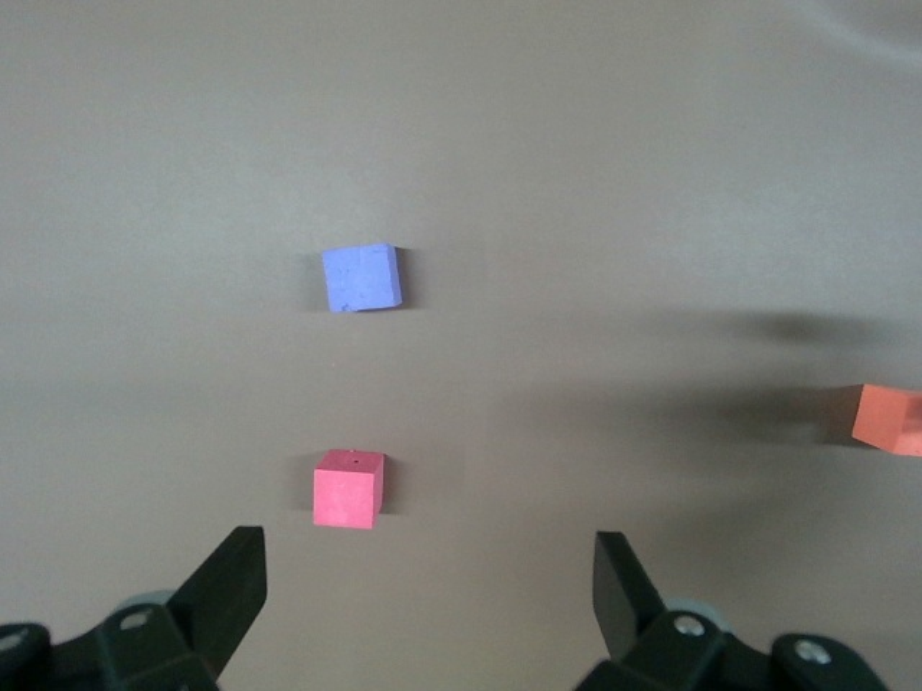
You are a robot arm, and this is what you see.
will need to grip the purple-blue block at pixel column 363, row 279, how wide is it Roughly 69 millimeters.
